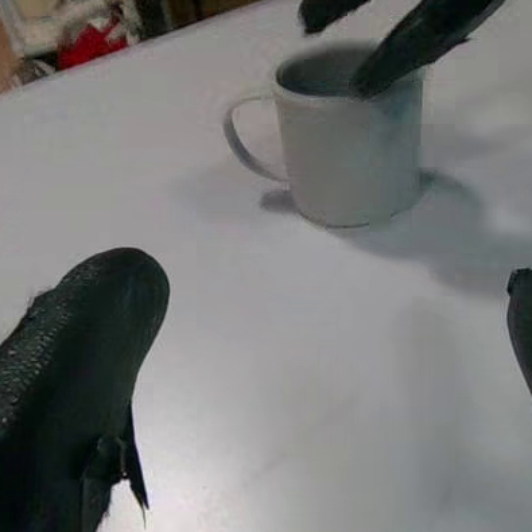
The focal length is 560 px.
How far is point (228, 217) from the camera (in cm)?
32.1
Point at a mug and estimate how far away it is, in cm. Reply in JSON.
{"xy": [350, 147], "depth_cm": 26.9}
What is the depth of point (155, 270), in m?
0.096
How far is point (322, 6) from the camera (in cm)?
24.9
